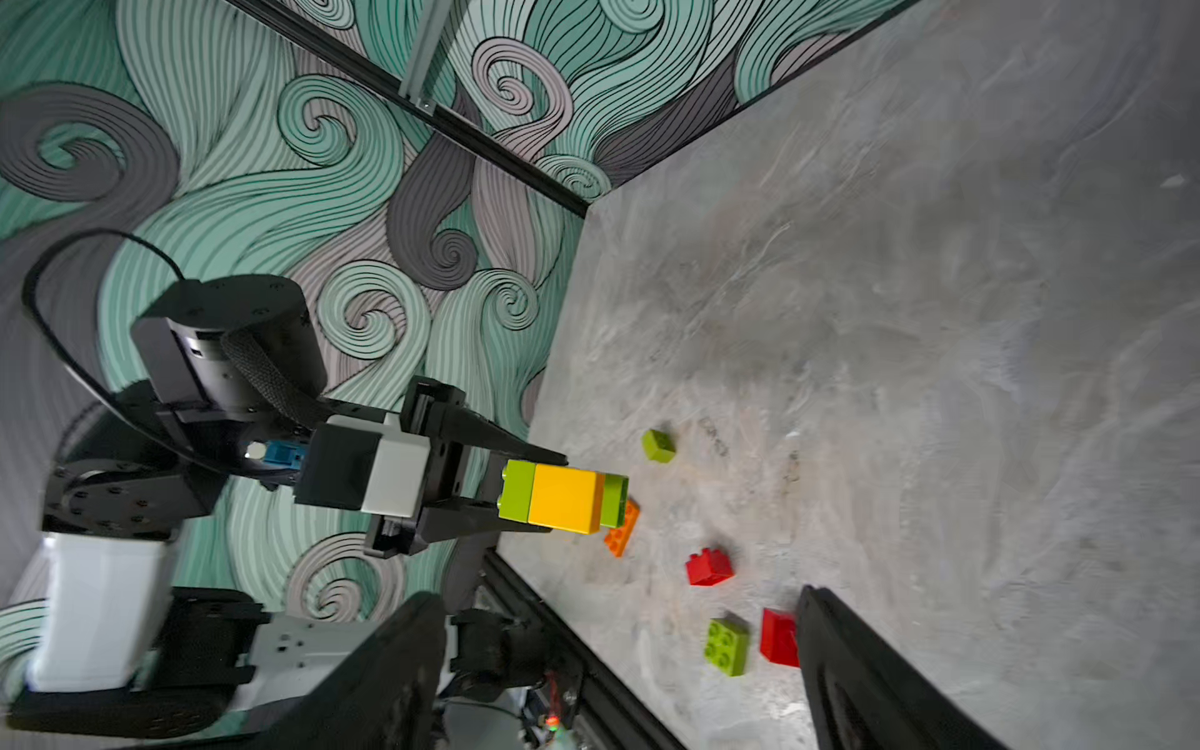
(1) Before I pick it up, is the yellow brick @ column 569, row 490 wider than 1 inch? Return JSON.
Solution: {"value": true}
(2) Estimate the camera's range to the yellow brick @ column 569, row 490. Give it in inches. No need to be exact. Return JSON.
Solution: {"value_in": 10}
